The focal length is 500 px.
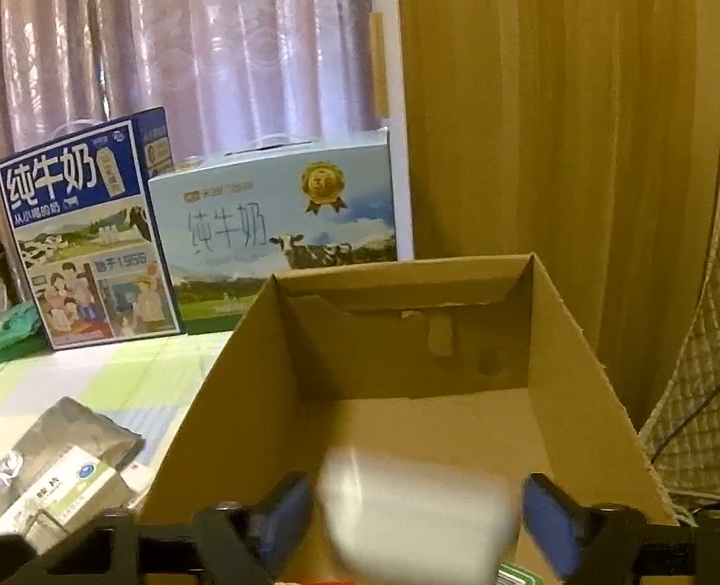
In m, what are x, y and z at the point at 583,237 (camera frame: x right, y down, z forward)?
(0.329, -0.089, 0.700)

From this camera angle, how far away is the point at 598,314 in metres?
0.76

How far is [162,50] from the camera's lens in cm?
132.0

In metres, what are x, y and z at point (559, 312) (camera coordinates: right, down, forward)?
(0.127, 0.011, 0.304)

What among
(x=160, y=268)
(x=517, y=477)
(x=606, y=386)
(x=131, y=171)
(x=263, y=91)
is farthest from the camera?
(x=263, y=91)

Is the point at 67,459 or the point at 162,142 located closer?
the point at 67,459

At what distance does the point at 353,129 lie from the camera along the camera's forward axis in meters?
1.39

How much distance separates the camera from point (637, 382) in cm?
81.6

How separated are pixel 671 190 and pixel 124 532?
81.1cm

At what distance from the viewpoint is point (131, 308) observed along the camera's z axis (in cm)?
59.9

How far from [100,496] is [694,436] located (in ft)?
2.49

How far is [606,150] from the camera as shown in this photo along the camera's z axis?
642mm

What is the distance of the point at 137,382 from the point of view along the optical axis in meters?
0.53

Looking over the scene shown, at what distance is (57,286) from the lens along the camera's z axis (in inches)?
23.01

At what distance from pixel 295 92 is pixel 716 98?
1.09 metres

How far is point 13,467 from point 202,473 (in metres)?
0.22

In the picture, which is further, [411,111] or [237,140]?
[237,140]

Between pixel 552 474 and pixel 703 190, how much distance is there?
0.60 m

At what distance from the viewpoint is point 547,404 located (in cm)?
35.0

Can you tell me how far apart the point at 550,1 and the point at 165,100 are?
3.895ft

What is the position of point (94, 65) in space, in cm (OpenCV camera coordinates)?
(-82.2, -71.4, 128.3)

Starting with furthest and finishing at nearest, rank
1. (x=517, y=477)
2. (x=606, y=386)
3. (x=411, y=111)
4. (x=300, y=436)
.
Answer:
1. (x=411, y=111)
2. (x=300, y=436)
3. (x=517, y=477)
4. (x=606, y=386)

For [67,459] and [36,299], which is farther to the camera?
[36,299]
